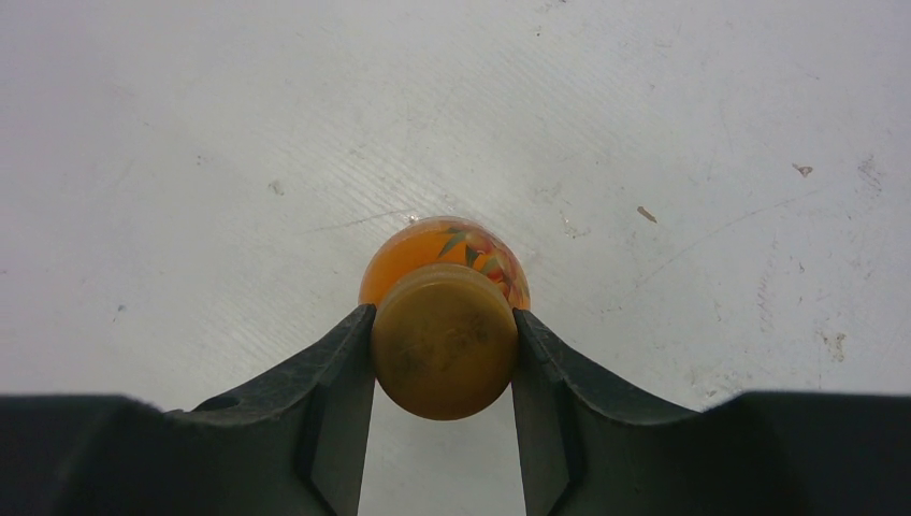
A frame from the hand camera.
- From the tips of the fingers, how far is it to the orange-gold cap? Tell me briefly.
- Something like 27 mm.
